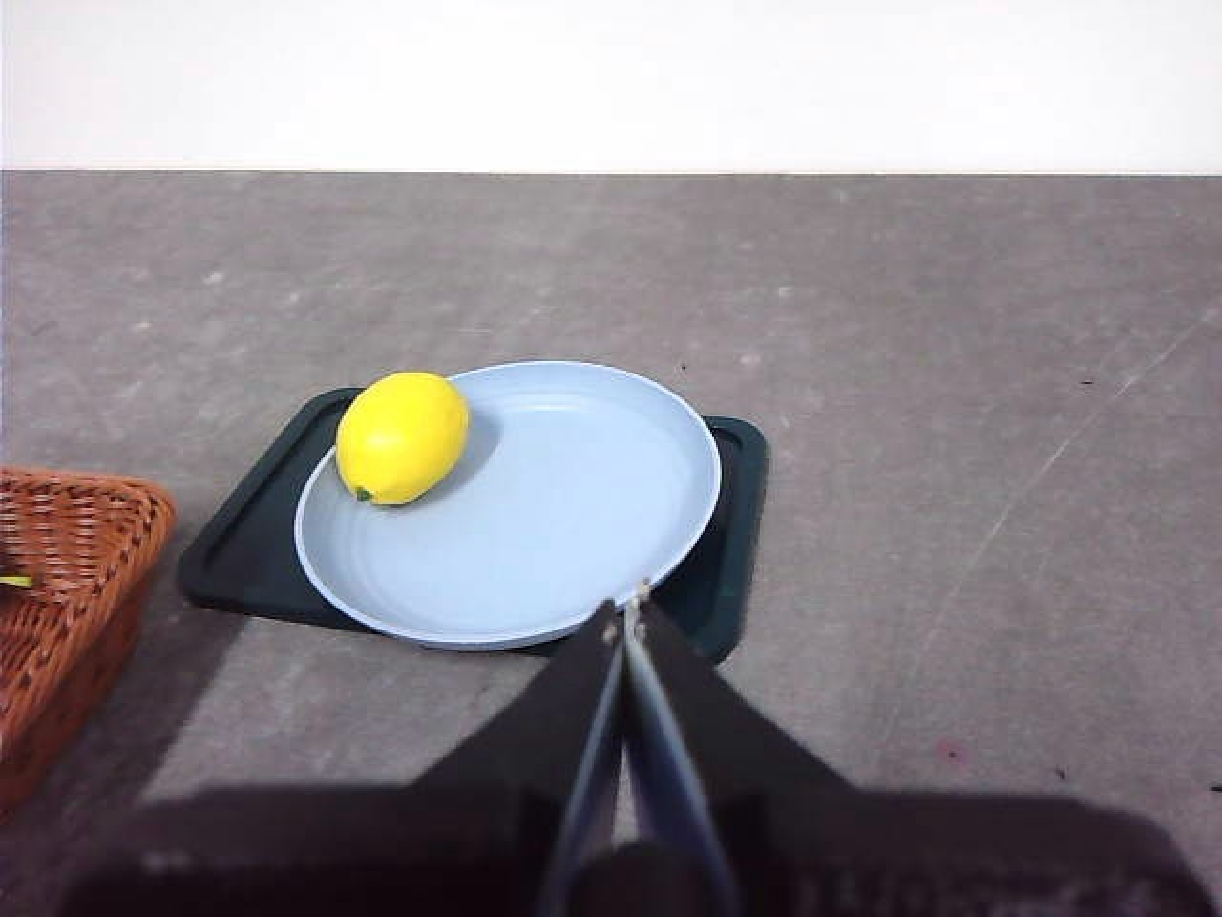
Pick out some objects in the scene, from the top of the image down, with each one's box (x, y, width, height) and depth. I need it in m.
light blue plate: [294, 361, 426, 289], 0.433 m
yellow lemon: [336, 373, 134, 131], 0.404 m
black tray: [178, 388, 588, 273], 0.416 m
brown wicker basket: [0, 468, 174, 353], 0.388 m

